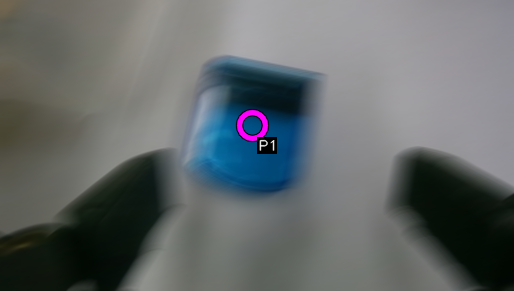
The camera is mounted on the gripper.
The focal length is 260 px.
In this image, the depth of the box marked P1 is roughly 13 centimeters.
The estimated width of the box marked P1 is 5 centimeters.
